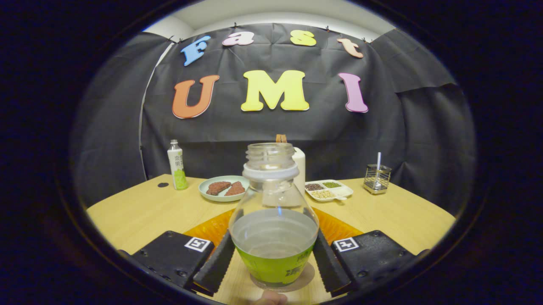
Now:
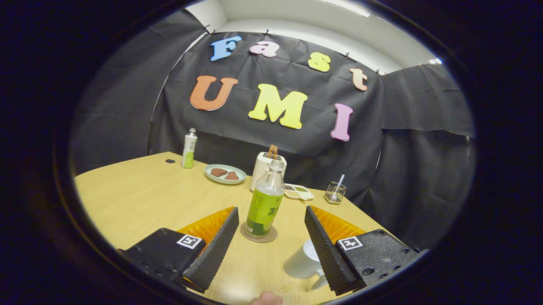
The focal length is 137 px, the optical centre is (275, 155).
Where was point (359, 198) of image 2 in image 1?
[397, 176]
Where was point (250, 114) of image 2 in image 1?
[243, 107]
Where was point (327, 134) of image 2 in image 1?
[343, 109]
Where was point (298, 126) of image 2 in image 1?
[305, 106]
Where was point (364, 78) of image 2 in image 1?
[355, 46]
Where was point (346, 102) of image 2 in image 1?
[349, 70]
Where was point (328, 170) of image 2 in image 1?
[356, 151]
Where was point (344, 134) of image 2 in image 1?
[361, 104]
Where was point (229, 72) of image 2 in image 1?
[207, 71]
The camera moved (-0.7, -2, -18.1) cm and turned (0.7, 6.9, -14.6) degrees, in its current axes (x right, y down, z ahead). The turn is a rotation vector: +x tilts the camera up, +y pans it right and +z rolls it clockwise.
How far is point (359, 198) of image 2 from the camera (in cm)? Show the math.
Same point in image 1: (397, 176)
Lens distortion: too large to triangulate
Estimated depth ≈ 92.6 cm
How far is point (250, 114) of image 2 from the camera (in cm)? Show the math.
Same point in image 1: (243, 107)
Lens distortion: too large to triangulate
Estimated depth ≈ 77.7 cm
